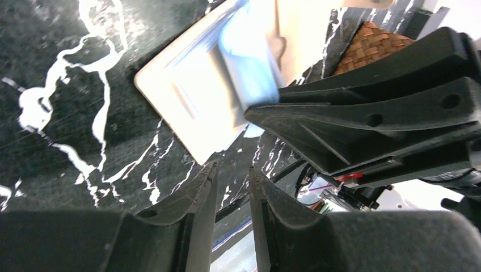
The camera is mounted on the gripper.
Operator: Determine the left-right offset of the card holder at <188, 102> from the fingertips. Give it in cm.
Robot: left by 2.9
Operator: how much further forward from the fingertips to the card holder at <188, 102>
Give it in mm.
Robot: 38
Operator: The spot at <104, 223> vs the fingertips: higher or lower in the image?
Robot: lower
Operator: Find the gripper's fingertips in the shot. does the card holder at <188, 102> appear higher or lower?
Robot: higher
